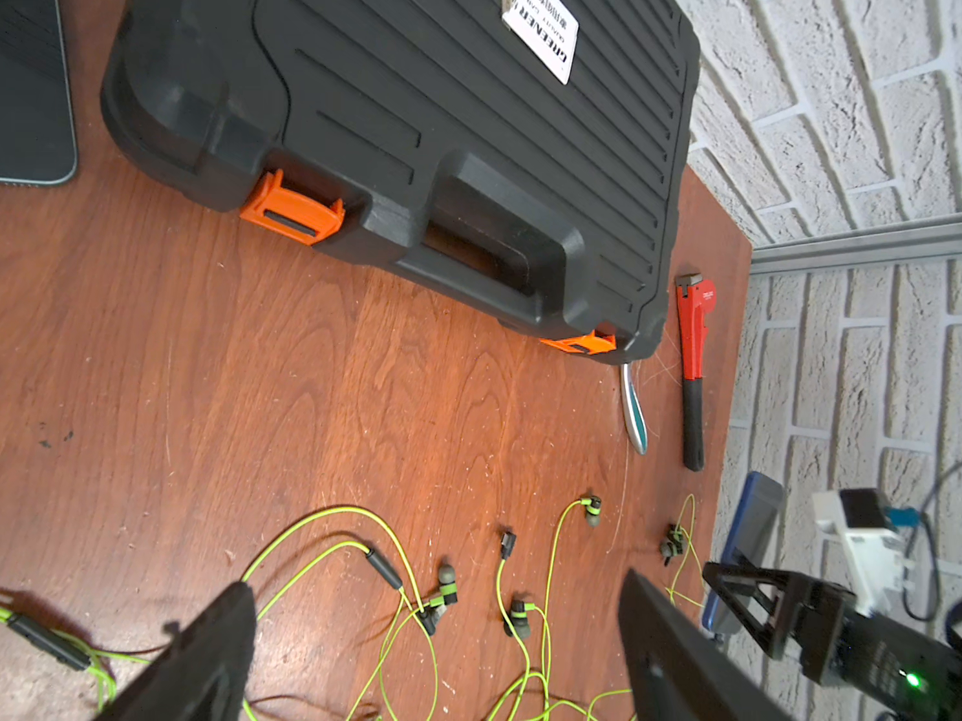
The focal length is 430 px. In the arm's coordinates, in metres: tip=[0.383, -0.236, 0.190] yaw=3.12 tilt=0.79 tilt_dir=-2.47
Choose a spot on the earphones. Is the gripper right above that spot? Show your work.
Earphones: at (386, 570)
Where the gripper would land: (241, 446)
Offset right in the picture ≈ 0.086 m
Offset up in the picture ≈ -0.085 m
Picture right, in the arm's axes = (cos(yaw), sin(yaw)) = (cos(3.12), sin(3.12)) = (-1.000, 0.022)
Picture up, in the arm's axes = (-sin(yaw), cos(yaw)) = (-0.022, -1.000)
Move = offset right * picture right + offset up * picture up = 0.086 * (-1.000, 0.022) + (-0.085) * (-0.022, -1.000) = (-0.084, 0.087) m
Goal = tip + move = (0.383, -0.236) + (-0.084, 0.087) = (0.299, -0.149) m
Distance to move = sqrt((-0.084)^2 + 0.087^2) = 0.121 m
Lined up (within 0.02 m)? 0.121 >= 0.02, so no
